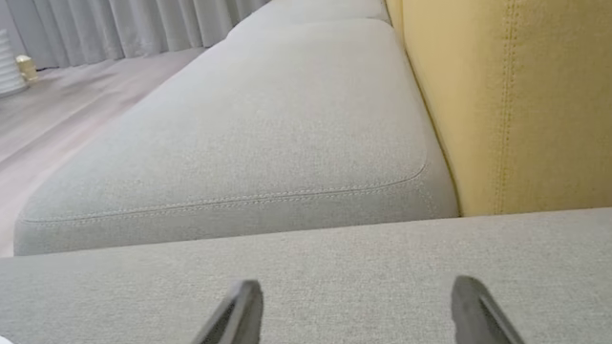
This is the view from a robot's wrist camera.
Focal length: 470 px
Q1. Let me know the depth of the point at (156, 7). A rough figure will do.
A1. Close to 12 feet.

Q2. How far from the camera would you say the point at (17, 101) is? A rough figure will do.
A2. Roughly 10 feet from the viewpoint.

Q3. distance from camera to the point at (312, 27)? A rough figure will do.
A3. Maybe 4 feet.

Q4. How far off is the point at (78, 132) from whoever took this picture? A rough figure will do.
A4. The point at (78, 132) sits about 7 feet away.

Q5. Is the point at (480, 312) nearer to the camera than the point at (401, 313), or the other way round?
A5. The point at (480, 312) is nearer.

